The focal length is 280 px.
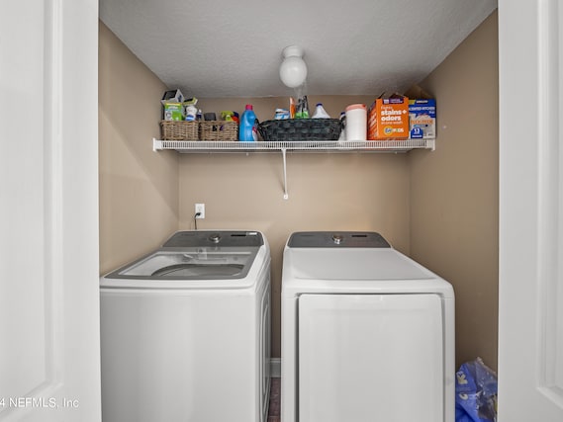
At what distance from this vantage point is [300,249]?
83.6 inches

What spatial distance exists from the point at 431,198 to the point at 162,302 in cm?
192

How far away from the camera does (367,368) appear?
50.2 inches

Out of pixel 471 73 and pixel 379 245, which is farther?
pixel 379 245

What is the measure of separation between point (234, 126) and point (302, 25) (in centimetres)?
84

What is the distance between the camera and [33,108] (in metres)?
0.56

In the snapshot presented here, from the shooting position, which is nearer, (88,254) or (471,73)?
(88,254)

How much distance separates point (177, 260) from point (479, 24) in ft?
7.38

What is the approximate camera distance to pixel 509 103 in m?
0.63

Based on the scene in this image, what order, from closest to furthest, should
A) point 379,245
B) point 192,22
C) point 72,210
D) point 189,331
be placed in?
point 72,210
point 189,331
point 192,22
point 379,245

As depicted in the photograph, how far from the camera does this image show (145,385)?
124 centimetres

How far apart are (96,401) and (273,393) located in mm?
1777

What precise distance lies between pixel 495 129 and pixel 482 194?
13.5 inches

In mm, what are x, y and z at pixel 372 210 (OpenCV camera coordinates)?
(807, -9, 2499)

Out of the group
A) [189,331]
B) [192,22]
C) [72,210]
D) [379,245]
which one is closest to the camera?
[72,210]

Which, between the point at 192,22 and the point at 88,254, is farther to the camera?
the point at 192,22

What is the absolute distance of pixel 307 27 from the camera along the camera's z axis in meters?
1.56

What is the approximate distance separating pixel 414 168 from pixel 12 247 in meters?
2.49

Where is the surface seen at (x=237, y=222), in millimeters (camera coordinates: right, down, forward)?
(-387, 106, 2538)

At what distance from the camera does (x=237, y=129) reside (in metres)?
2.17

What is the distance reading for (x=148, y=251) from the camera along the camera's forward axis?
201 cm

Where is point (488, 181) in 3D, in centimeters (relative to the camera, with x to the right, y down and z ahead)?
(111, -16, 150)

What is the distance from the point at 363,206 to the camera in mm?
2500
